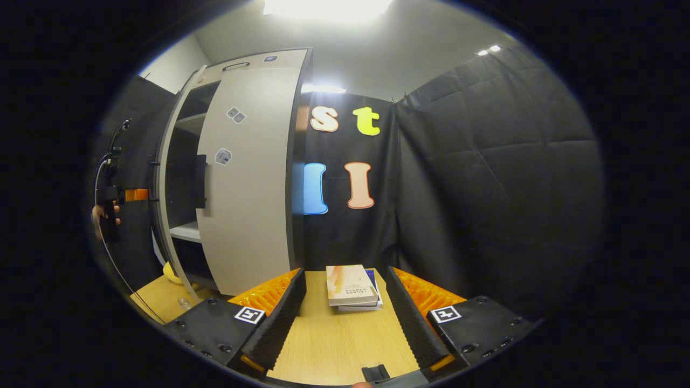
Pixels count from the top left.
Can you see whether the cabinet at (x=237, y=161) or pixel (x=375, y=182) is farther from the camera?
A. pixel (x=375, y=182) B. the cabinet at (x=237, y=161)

A.

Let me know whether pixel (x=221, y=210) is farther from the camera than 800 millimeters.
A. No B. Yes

A.

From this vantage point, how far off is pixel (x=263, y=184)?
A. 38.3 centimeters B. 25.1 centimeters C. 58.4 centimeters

A.

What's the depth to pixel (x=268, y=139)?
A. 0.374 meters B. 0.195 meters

A.

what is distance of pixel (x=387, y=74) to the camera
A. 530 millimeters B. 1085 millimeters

B.

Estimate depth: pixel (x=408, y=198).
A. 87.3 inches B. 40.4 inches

B.

